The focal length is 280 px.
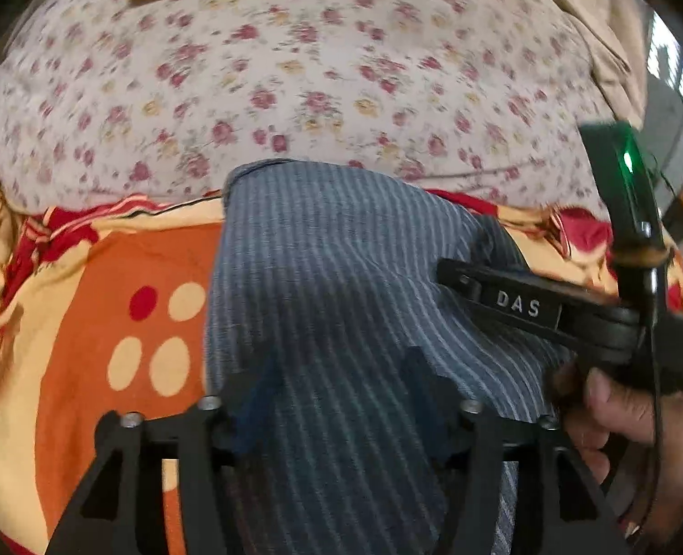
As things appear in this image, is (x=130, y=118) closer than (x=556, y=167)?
Yes

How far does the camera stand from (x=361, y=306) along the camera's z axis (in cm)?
13.9

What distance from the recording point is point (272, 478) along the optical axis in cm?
8.0

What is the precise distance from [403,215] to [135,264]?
8.84 inches

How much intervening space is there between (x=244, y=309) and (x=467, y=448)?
11.1 centimetres

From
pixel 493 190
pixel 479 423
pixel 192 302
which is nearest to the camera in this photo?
pixel 479 423

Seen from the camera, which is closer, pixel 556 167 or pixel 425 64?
pixel 425 64

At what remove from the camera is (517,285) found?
0.311 feet

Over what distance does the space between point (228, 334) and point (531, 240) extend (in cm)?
38.1

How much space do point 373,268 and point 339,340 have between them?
0.050m

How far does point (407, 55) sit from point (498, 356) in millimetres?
387

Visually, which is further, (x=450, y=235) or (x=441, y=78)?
(x=441, y=78)

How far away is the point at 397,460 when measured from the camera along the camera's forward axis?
0.087m

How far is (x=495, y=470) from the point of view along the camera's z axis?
0.151 ft

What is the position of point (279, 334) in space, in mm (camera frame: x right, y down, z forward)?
(-28, 26, 122)

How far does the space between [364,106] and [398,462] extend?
0.337m

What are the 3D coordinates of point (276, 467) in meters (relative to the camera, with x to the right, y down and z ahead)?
(-0.024, 0.070, 0.083)

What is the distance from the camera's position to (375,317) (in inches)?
5.38

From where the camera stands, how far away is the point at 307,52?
0.255 m

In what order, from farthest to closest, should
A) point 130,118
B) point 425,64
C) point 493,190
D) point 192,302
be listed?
1. point 493,190
2. point 425,64
3. point 130,118
4. point 192,302

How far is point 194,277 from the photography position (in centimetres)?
19.6

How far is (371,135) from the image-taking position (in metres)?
0.296

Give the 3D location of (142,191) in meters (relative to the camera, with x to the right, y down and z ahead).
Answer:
(-0.236, -0.105, 0.259)
